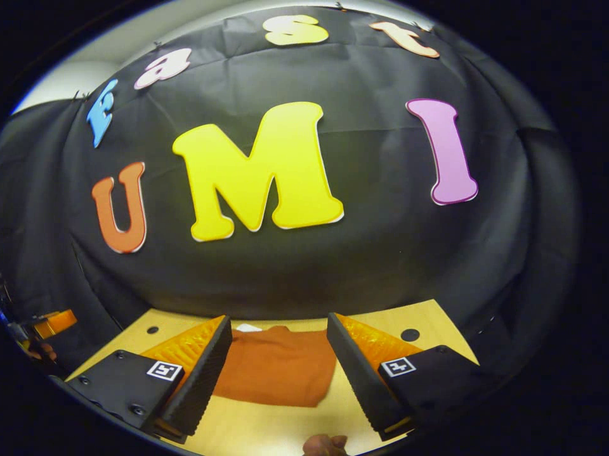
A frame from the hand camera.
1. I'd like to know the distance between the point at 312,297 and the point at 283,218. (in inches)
~10.7 in
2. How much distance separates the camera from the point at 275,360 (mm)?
~404 mm
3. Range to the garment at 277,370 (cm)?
~36.3 cm
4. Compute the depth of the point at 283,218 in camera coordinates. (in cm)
~44.9 cm
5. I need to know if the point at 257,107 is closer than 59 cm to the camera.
Yes
